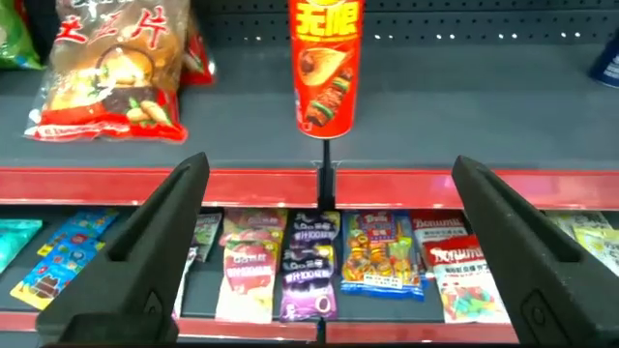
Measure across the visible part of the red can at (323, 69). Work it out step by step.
Actual size: about 6.3 cm
Edges: (293, 69), (359, 69)
Size in the image = 359 - 293 = 66 px
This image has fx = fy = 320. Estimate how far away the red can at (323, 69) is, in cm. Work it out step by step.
Distance = focal length * actual size / size in the image = 320 * 6.3 / 66 = 30.5 cm
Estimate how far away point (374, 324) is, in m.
0.61
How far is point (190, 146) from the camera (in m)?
0.34
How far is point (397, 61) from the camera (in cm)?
47.8
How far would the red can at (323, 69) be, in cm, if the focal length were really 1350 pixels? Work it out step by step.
Distance = focal length * actual size / size in the image = 1350 * 6.3 / 66 = 128.9 cm
